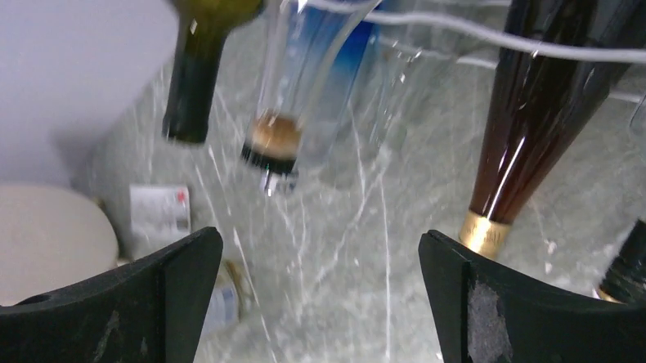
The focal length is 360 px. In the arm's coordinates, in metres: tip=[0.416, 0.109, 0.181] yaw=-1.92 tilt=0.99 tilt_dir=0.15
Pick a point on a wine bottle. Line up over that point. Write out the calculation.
Wine bottle: at (549, 93)
Where the gripper would land: (450, 210)
Gap right in the picture ≈ 0.072 m
Gap up in the picture ≈ 0.073 m
Picture right, in the arm's axes = (cos(yaw), sin(yaw)) = (cos(-1.92), sin(-1.92)) = (-0.342, -0.940)
Picture up, in the arm's axes = (-sin(yaw), cos(yaw)) = (0.940, -0.342)
Move = gap right × picture right + gap up × picture up = 0.072 × (-0.342, -0.940) + 0.073 × (0.940, -0.342) = (0.044, -0.093) m
Target = tip + move = (0.416, 0.109) + (0.044, -0.093) = (0.460, 0.016) m
Length of the move = √(0.044² + (-0.093)²) = 0.103 m
Lined up to begin with (within 0.02 m)? 0.103 ≥ 0.02, so no
